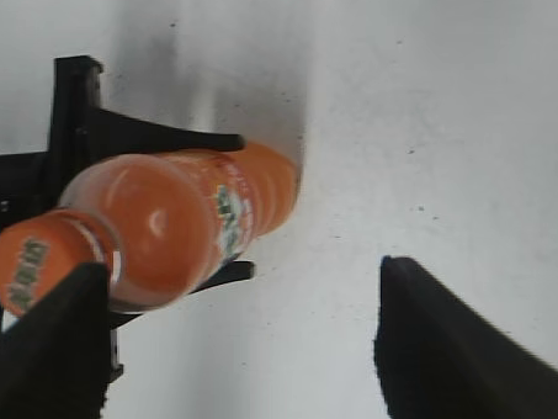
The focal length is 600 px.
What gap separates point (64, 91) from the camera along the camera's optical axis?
287 mm

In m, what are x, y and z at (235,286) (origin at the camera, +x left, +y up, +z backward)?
(0.029, -0.052, -0.409)

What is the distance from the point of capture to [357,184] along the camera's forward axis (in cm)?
38.3

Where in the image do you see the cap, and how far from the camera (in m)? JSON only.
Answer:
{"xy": [40, 265], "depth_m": 0.162}

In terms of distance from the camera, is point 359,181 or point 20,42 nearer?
point 359,181

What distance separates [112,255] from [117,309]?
0.02 metres

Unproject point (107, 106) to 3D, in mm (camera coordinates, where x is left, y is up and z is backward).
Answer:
(120, 72, -415)

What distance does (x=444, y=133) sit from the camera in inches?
14.49

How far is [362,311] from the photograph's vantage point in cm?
39.1

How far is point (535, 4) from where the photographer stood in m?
0.35

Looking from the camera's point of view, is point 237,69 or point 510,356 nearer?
point 510,356

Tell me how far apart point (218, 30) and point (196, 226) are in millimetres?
220

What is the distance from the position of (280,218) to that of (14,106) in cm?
22.1

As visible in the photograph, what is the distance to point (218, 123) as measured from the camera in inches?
15.69

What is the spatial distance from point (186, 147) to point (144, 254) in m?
0.10

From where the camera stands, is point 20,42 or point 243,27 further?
point 20,42

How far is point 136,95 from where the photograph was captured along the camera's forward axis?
41.0 cm

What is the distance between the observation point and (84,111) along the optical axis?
0.939 feet
